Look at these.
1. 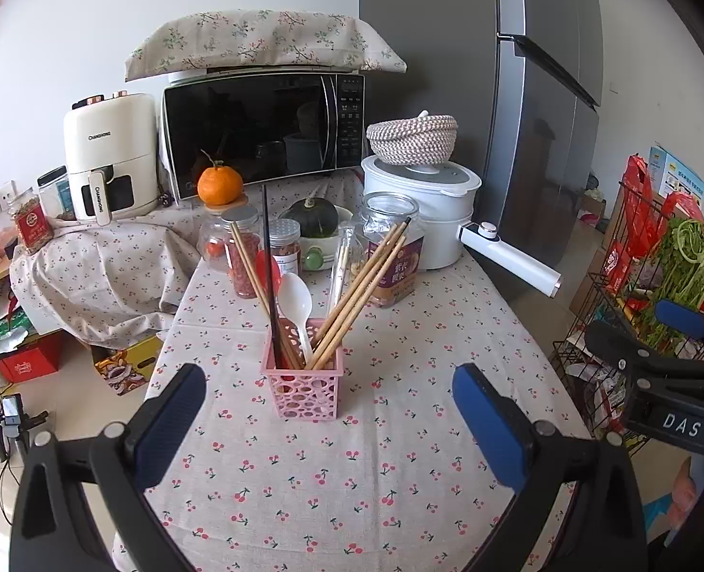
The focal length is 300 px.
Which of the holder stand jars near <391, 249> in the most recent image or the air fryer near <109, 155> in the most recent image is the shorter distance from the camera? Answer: The holder stand jars.
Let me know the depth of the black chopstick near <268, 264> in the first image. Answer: 10 inches.
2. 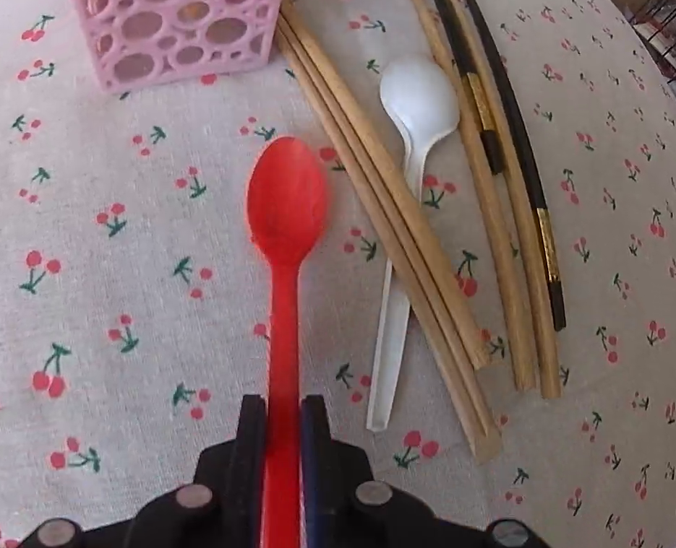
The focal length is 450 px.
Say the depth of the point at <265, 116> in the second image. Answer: 6 inches.
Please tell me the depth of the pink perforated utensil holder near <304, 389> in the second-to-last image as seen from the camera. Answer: 11 inches.
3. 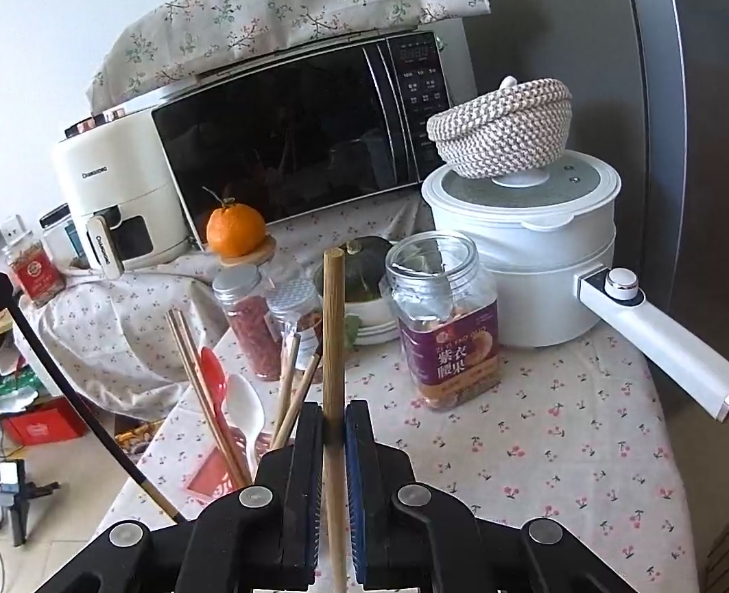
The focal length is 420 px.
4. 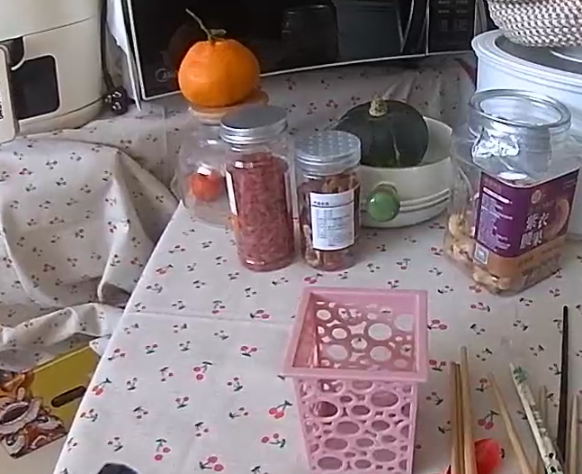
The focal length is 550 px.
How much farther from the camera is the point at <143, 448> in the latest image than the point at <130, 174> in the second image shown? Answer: 9 inches.
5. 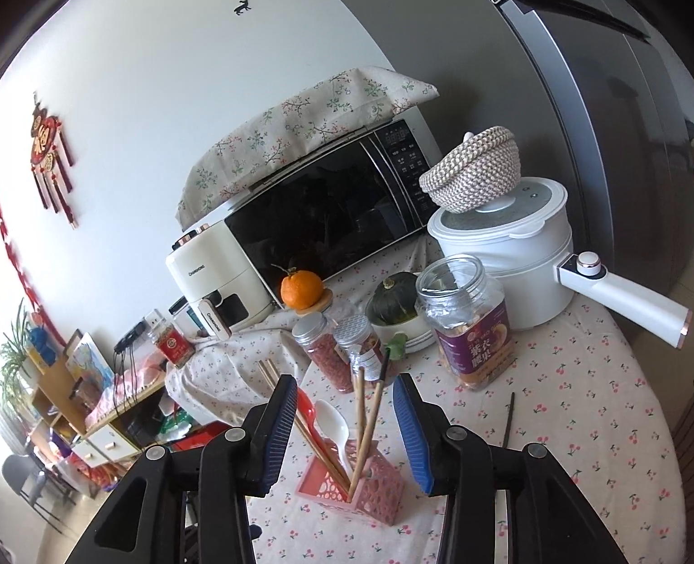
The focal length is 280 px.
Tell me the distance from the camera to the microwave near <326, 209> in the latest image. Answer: 22 inches.
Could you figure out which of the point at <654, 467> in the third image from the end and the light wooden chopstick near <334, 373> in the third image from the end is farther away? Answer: The point at <654, 467> in the third image from the end.
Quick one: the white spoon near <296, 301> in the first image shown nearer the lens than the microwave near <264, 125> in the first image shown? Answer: Yep.
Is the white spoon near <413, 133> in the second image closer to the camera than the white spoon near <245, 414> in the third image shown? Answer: Yep.
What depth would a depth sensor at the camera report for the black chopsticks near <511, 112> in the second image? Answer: 8 inches.
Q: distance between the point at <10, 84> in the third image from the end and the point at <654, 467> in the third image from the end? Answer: 54 inches.
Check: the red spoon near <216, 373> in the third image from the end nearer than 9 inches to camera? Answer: Nope.
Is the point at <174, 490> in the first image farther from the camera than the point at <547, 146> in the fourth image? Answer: Nope.
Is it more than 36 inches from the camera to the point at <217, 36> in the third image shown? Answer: Nope.
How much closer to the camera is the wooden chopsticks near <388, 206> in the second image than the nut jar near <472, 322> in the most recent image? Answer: 5 inches.
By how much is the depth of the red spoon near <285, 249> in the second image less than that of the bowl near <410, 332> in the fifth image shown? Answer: 11 inches.
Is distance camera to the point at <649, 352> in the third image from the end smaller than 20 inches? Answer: Yep.
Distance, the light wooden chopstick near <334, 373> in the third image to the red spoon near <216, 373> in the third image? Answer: 9 inches.
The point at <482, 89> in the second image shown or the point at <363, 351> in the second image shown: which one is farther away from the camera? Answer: The point at <482, 89> in the second image shown.
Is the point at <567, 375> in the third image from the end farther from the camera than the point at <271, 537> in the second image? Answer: Yep.
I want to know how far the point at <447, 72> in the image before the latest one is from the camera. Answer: 30 inches.
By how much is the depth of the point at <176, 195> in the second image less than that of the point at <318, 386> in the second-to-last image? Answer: 6 inches.
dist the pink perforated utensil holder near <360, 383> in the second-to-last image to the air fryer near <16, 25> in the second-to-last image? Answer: 23 inches.
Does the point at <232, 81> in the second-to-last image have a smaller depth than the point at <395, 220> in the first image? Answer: Nope.
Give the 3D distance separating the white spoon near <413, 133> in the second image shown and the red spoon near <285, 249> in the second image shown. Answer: 3 inches.
